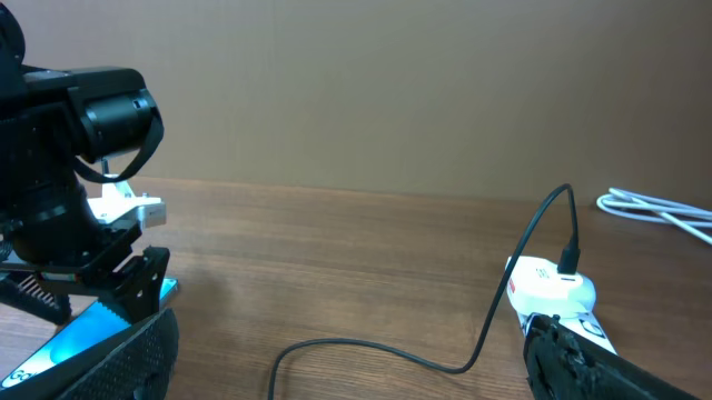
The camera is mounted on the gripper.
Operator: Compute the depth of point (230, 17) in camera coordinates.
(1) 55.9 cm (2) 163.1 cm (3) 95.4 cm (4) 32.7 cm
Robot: (1) 55.9 cm
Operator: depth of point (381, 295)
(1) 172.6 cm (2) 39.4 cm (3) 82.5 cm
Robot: (2) 39.4 cm
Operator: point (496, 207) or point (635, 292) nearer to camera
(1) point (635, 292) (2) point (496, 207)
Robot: (1) point (635, 292)
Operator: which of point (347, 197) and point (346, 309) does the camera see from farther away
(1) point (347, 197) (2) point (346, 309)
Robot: (1) point (347, 197)
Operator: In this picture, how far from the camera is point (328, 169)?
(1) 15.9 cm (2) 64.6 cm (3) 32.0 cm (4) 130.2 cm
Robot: (2) 64.6 cm
